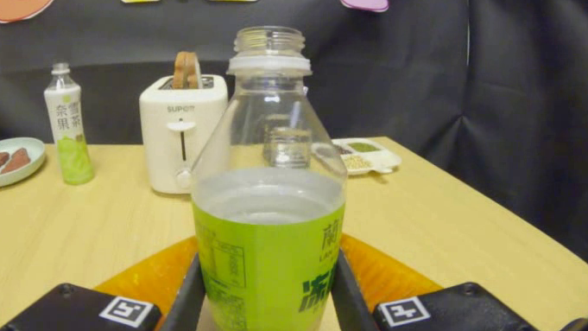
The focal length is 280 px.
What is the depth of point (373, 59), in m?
0.731
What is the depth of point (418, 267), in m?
0.248
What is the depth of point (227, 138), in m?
0.103
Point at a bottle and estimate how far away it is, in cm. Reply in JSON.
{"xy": [269, 174], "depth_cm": 9.4}
